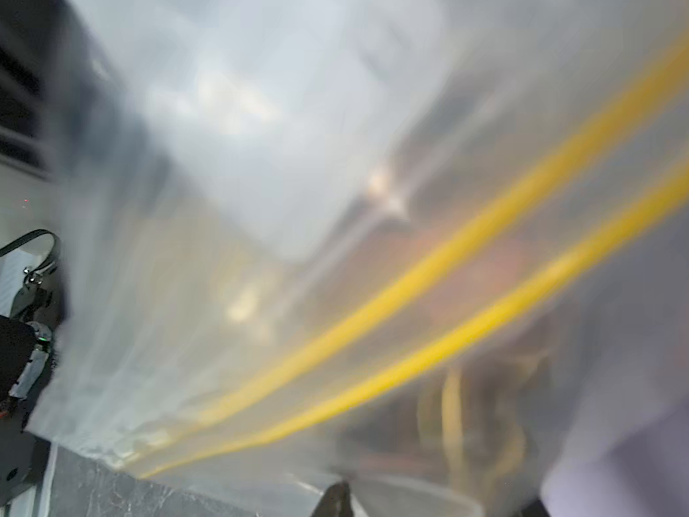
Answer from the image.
Assess if the spot at pixel <140, 488> is at a larger distance from the camera than the spot at pixel <14, 273>. (yes/no) No
Assess if the spot at pixel <658, 443> is at a larger distance from the camera than the spot at pixel <27, 303>. (yes/no) No
Assess if the spot at pixel <574, 506> is at a larger distance from the camera than the spot at pixel <46, 239>. (yes/no) No
I'd like to know the distance between the spot at pixel <46, 239> and the spot at pixel <27, 303>. Use inches. 2.4
Tell me the distance from the camera to the spot at pixel <51, 280>. Use inches. 18.1
How far would I have to move to get from the spot at pixel <658, 443> to the spot at pixel <574, 506> in a straight line? Use inches. 1.5
